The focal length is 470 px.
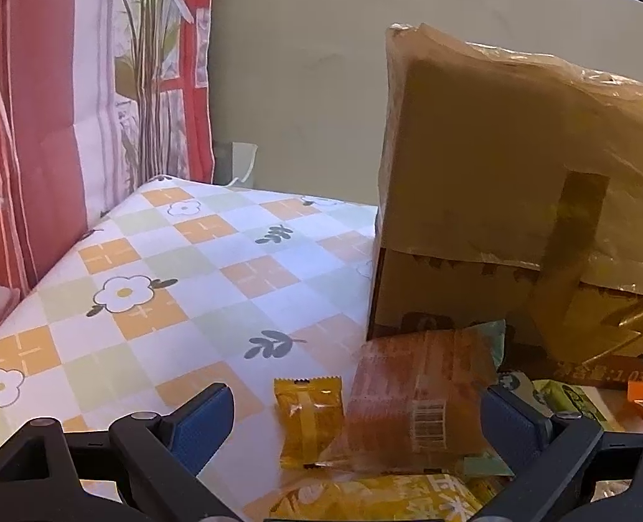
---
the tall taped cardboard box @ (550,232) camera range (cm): 25.6
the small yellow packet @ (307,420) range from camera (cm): 26.9
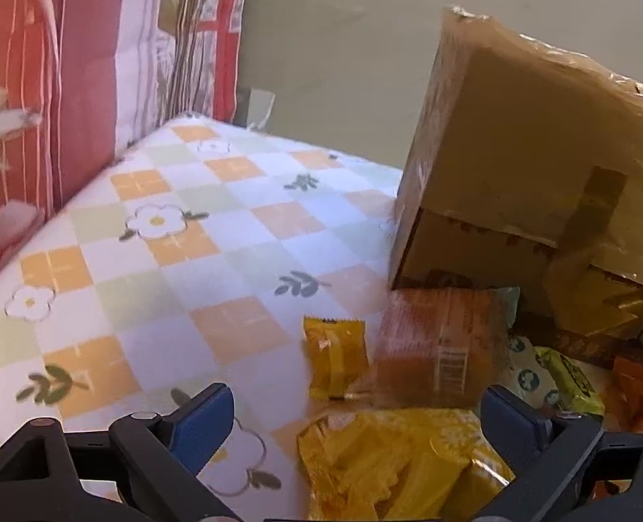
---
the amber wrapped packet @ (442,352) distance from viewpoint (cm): 26.4
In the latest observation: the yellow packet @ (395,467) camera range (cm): 18.7
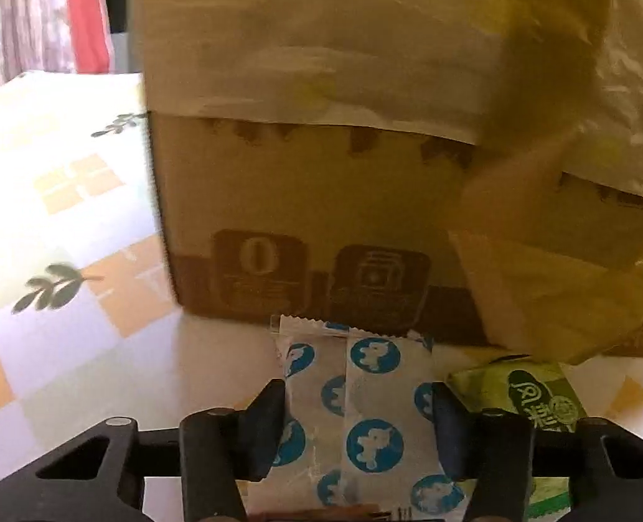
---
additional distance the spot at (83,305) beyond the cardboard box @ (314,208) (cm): 4.5
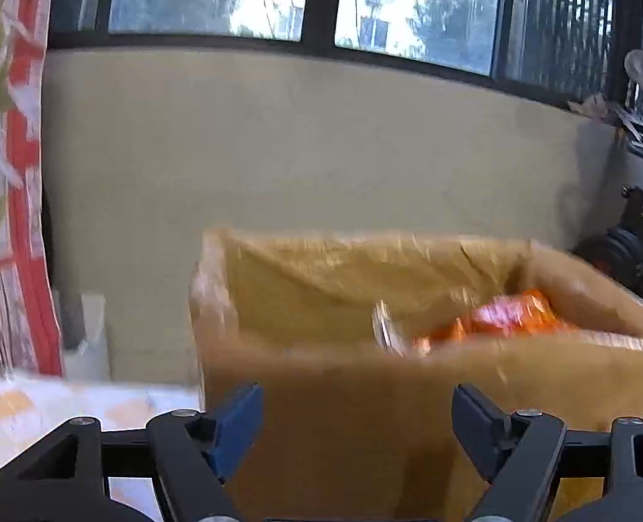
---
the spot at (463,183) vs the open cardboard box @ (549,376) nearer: open cardboard box @ (549,376)
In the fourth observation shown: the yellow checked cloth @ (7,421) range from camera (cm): 40.8
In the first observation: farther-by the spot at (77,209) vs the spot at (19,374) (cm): 21.6
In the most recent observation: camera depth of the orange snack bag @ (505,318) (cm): 33.4
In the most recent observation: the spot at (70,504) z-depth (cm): 6.0
